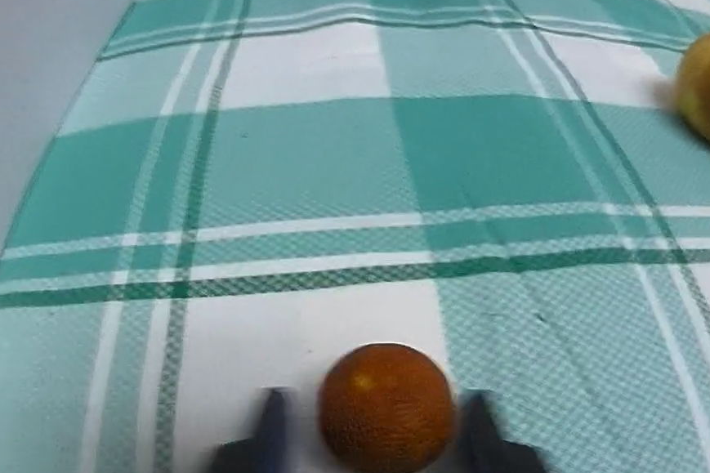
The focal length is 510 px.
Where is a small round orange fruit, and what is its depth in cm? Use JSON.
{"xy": [386, 398], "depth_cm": 10.4}
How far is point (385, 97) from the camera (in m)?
0.21
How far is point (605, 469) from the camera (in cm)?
11.6
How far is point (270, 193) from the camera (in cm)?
17.7
